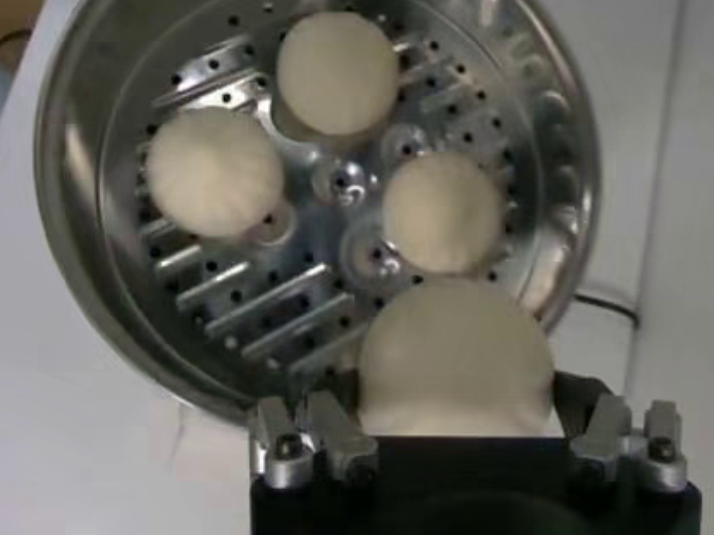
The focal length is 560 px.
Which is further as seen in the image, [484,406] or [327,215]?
[327,215]

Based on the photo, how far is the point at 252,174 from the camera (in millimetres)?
325

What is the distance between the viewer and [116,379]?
48.6cm

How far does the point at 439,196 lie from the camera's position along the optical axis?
331 millimetres

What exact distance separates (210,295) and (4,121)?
288 millimetres

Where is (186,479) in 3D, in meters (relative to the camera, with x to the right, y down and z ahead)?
(-0.135, 0.171, 0.481)

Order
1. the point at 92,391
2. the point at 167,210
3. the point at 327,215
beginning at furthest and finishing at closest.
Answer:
the point at 92,391, the point at 327,215, the point at 167,210

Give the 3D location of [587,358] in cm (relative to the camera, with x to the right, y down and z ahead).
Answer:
(22.2, 8.8, 52.1)

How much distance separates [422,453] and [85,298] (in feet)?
0.623

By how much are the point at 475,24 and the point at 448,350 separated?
24.5cm

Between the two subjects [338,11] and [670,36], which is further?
[670,36]

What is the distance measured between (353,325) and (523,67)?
0.197 meters

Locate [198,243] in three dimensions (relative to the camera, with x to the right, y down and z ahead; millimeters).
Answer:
(-95, -15, 359)

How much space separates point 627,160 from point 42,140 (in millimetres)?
504

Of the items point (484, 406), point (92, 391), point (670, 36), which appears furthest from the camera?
point (670, 36)

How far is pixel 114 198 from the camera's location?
35.4cm

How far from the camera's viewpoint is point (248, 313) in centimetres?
35.8

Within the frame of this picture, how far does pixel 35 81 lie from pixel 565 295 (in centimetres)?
47.3

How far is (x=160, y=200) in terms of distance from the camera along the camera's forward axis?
33.1 centimetres

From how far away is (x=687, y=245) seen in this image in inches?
19.24

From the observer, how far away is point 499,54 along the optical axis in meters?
0.366

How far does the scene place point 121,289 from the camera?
0.344m

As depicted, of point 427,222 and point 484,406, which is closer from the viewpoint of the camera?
point 484,406
